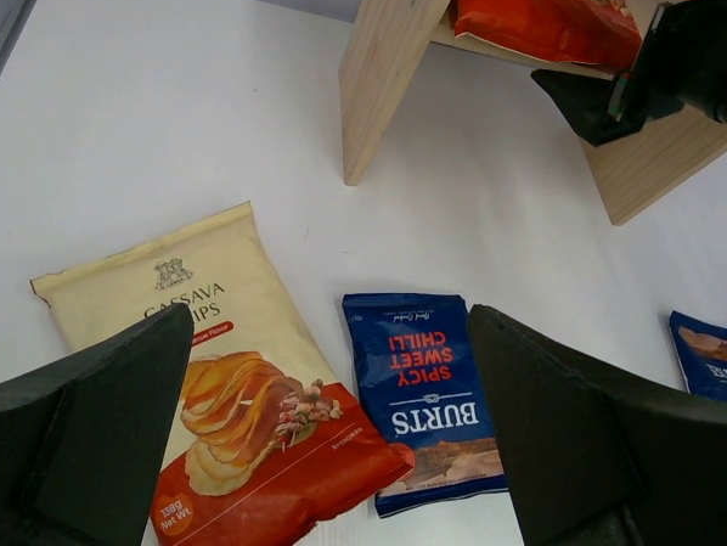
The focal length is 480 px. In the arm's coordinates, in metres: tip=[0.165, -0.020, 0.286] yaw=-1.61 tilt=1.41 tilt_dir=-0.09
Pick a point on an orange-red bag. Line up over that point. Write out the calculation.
Orange-red bag: pixel (552, 11)
Where the gripper would land: (251, 444)
Offset right in the picture ≈ 0.183 m
Offset up in the picture ≈ 0.297 m
Picture right, in the arm's axes = (cos(yaw), sin(yaw)) = (cos(-1.61), sin(-1.61)) = (-0.039, -0.999)
Picture up, in the arm's axes = (-sin(yaw), cos(yaw)) = (0.999, -0.039)
Move = offset right × picture right + offset up × picture up = 0.183 × (-0.039, -0.999) + 0.297 × (0.999, -0.039) = (0.290, -0.194) m
New position = tip + move = (0.165, -0.020) + (0.290, -0.194) = (0.455, -0.214) m
Length of the move = √(0.290² + (-0.194)²) = 0.349 m
Lined up to begin with (within 0.02 m)? 0.349 ≥ 0.02, so no
